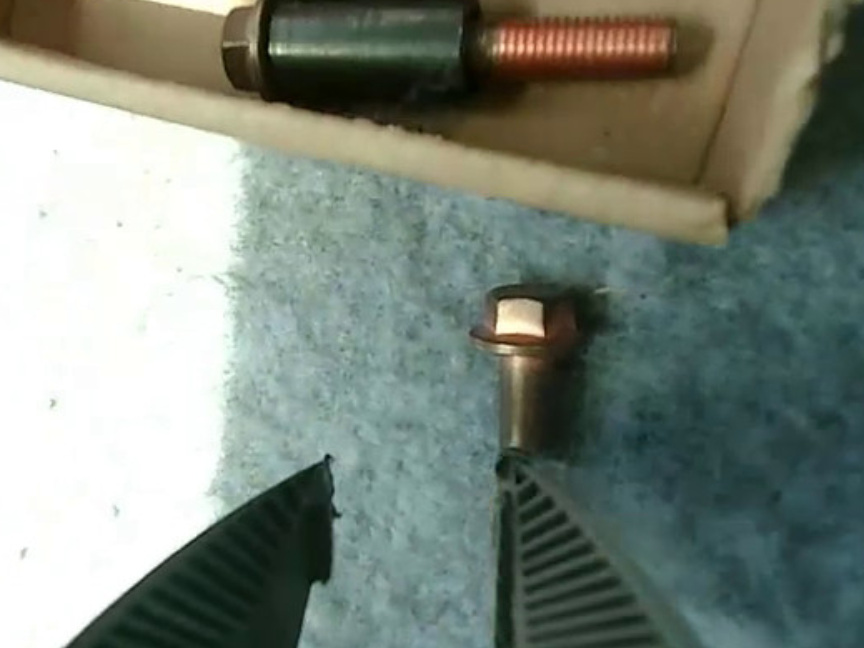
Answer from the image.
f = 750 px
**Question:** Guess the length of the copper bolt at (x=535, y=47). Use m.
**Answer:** 0.030 metres

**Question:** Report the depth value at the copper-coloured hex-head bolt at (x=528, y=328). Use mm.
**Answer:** 127 millimetres

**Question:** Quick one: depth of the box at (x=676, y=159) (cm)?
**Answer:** 12.6 centimetres

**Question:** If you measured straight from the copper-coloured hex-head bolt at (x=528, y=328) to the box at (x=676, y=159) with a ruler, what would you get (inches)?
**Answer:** 1.5 inches

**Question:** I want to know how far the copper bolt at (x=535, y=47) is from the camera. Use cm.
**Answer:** 12.1 centimetres

